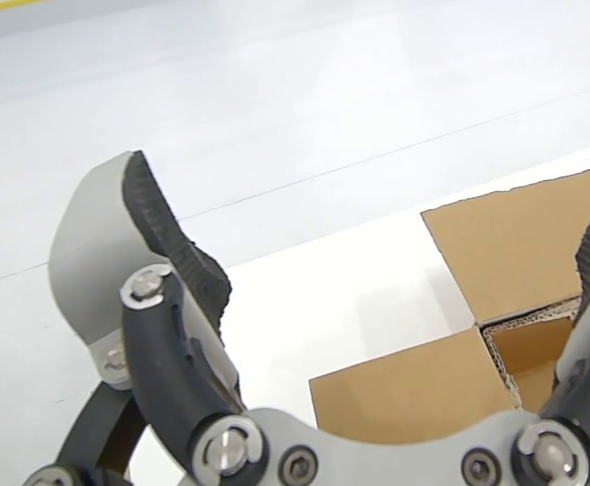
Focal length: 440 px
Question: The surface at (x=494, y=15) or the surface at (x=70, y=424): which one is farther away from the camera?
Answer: The surface at (x=494, y=15)

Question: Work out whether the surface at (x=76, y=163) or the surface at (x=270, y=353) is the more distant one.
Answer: The surface at (x=76, y=163)

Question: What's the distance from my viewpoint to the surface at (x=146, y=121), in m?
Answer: 1.68 metres

